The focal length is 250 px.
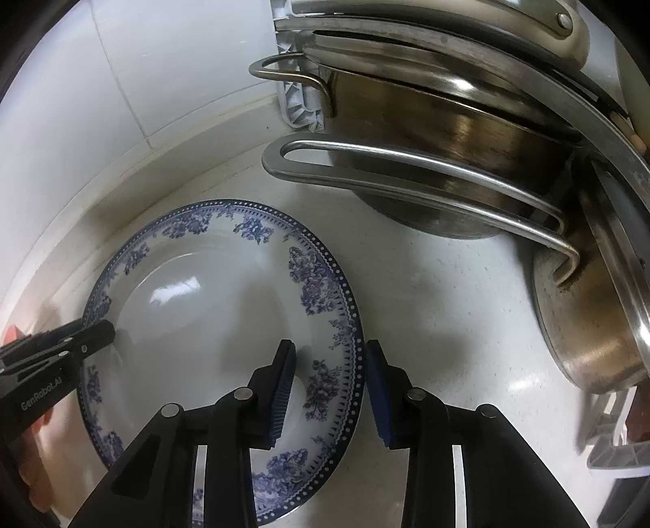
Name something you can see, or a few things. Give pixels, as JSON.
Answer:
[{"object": "steel lid", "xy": [615, 247]}]

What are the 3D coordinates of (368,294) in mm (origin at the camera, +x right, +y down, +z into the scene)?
(22, 8, 135)

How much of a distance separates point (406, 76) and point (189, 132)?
0.182 m

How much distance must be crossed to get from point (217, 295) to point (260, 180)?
0.336ft

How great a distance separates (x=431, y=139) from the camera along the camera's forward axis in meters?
0.093

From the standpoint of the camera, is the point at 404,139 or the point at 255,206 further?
the point at 255,206

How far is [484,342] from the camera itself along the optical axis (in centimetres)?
11.6

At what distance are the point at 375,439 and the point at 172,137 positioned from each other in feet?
0.850

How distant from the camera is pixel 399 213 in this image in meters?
0.147

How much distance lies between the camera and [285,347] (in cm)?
10.6

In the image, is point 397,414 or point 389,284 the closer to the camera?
point 397,414

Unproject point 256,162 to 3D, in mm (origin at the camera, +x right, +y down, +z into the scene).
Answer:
(-64, -103, 198)

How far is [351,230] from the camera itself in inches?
6.12

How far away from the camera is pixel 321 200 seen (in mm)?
170

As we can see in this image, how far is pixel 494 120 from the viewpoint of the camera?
69mm

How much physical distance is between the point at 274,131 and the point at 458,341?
22.9 centimetres

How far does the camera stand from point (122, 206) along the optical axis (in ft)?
0.541

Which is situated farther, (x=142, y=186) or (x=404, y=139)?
(x=142, y=186)
